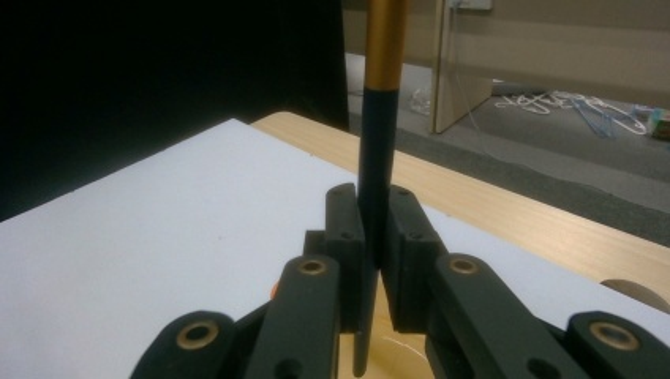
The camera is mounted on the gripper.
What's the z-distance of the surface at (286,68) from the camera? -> 1093mm.
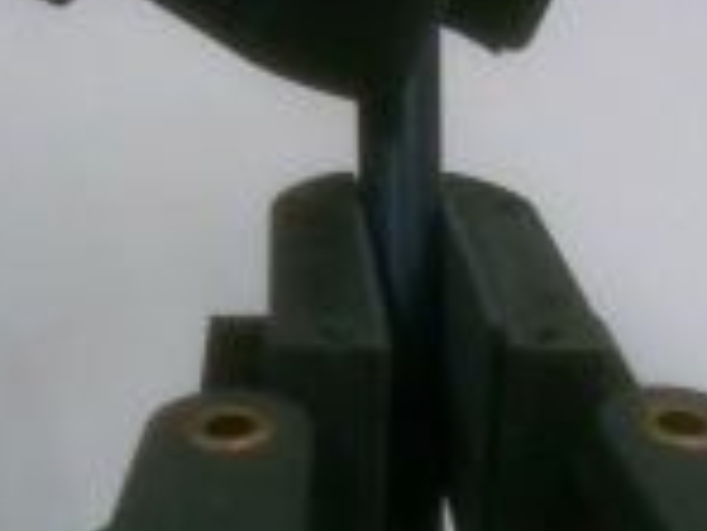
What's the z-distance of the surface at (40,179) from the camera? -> 332mm.
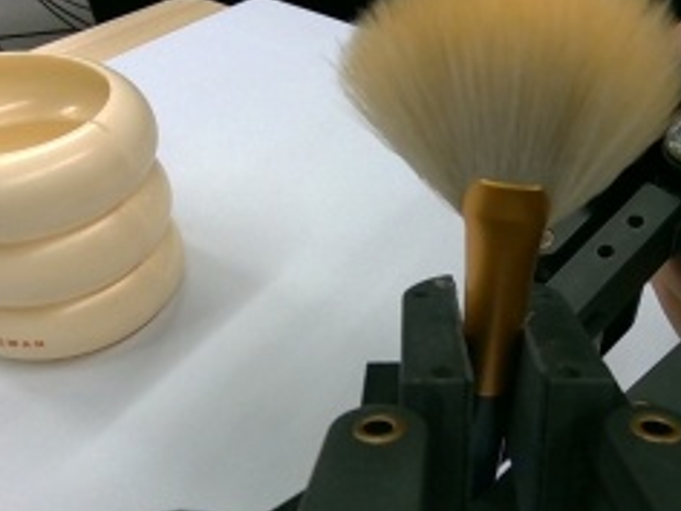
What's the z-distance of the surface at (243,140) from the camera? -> 419mm.
